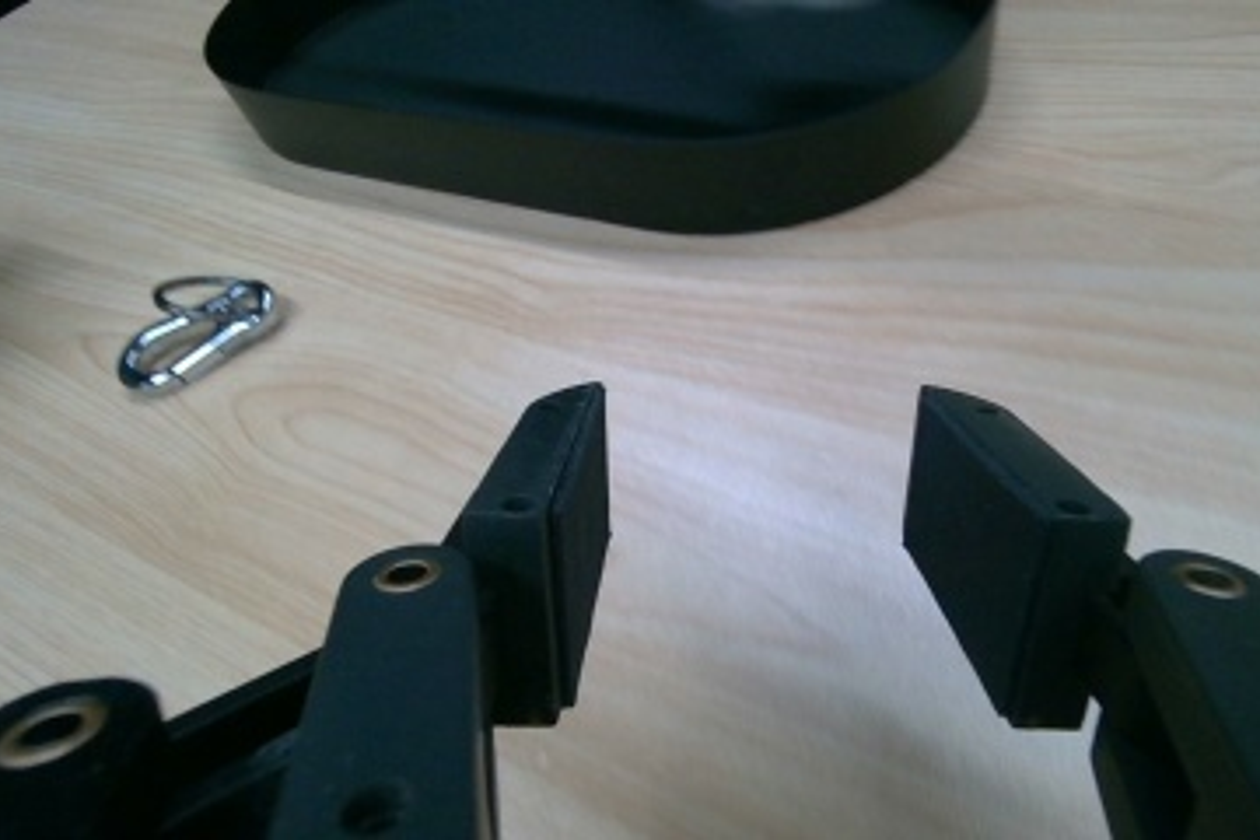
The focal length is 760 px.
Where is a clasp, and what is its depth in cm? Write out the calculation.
Pixel: (194, 330)
Opposite edges: (117, 368), (261, 281)
Size in the image = √((261 − 117)² + (368 − 281)²) = 168 px
True size ≈ 4.6 cm
Distance = focal length × true size ÷ size in the image = 760 × 4.6 ÷ 168 = 20.8 cm
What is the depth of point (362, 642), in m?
0.06
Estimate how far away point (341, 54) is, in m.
0.32
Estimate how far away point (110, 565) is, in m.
0.18
